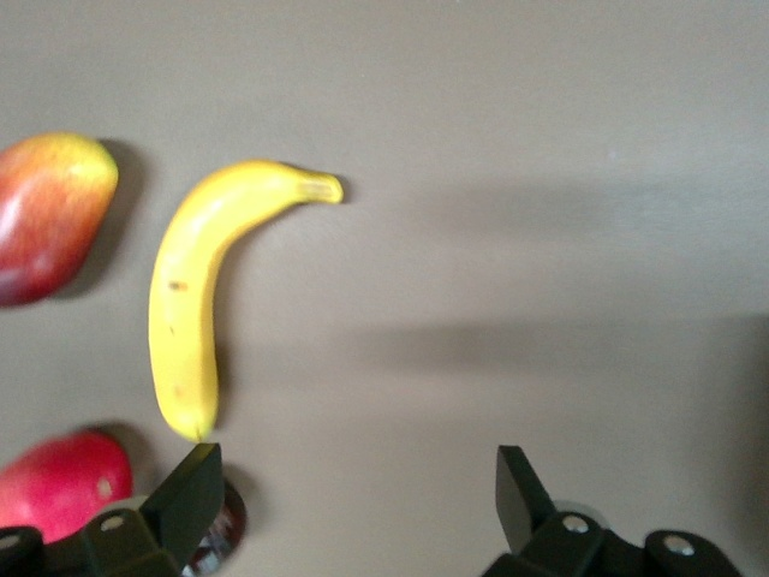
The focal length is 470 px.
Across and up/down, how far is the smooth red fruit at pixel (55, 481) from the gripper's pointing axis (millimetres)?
left: 185 mm, down: 57 mm
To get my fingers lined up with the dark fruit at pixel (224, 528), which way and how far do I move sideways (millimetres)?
left: 92 mm
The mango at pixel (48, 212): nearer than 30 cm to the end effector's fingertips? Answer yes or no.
yes
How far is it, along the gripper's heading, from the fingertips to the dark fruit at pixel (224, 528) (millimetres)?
116 mm
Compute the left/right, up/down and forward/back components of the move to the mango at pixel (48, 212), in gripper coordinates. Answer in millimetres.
left: 177 mm, up: 99 mm, forward: 99 mm
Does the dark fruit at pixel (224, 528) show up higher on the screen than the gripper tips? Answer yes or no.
no
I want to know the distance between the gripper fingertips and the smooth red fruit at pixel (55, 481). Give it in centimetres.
22 cm
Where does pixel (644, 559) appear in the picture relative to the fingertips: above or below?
below
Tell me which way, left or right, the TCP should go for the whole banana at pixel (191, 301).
left
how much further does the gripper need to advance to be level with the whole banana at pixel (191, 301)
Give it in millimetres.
112 mm
